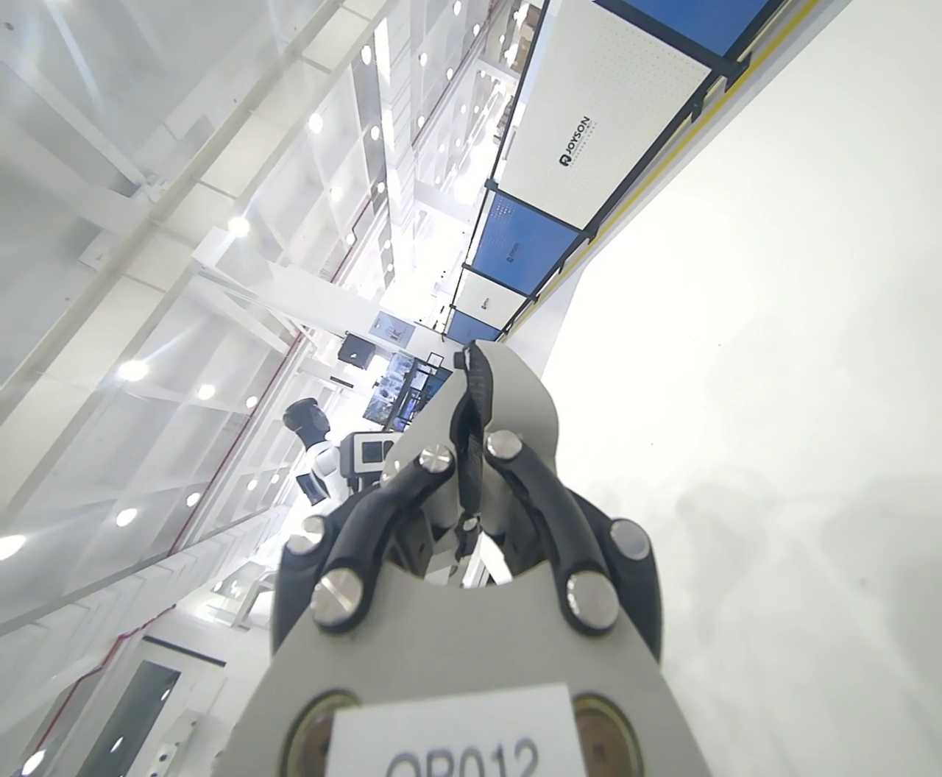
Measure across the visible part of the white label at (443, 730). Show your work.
Physical span ≈ 3.4 cm
Endpoints: (332, 730), (576, 730)
Span in the image = 576 - 332 = 244 px
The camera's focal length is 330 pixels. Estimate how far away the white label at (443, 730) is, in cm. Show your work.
Depth = focal length · physical span / span in the image = 330 · 3.4 / 244 = 4.6 cm
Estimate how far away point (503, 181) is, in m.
2.185
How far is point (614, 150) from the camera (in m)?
1.776
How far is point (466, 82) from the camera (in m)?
5.565
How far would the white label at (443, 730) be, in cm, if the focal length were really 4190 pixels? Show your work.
Depth = focal length · physical span / span in the image = 4190 · 3.4 / 244 = 58.4 cm
